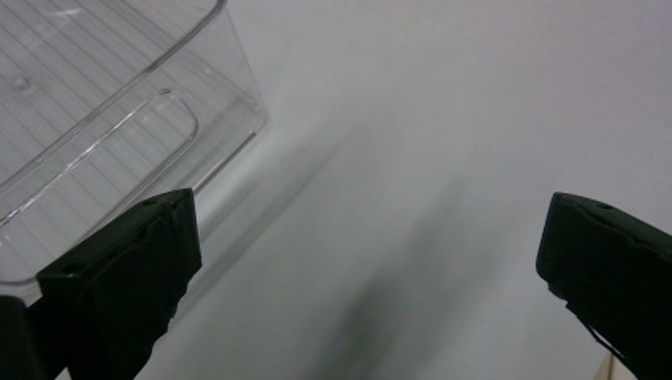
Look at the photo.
Q: Which sits closer to the camera, the bin at pixel column 119, row 102 or the spot at column 633, row 224, in this frame?
A: the spot at column 633, row 224
Q: Which sits closer to the camera, the spot at column 86, row 198 or the spot at column 591, row 288, in this frame?
A: the spot at column 591, row 288
Q: What's the z-distance of the spot at column 555, row 68 from the camera?
A: 19.2 centimetres
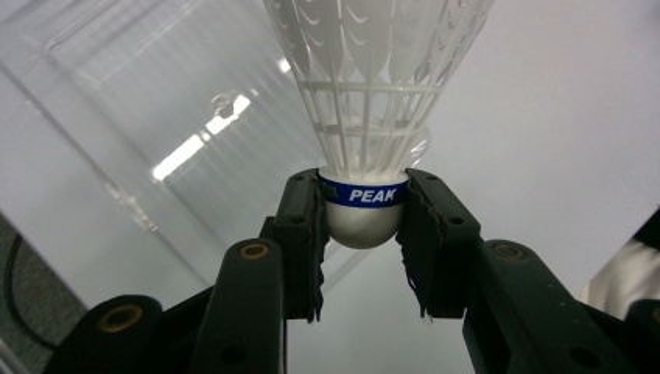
Q: What's the z-distance of the spot at column 14, row 253 from the camera?
A: 82.6 centimetres
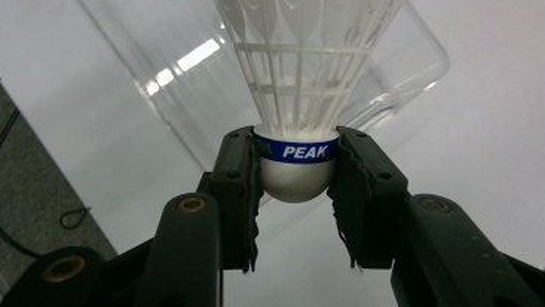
Q: What's the z-distance of the spot at column 377, row 279 from the camera?
A: 26.5 centimetres
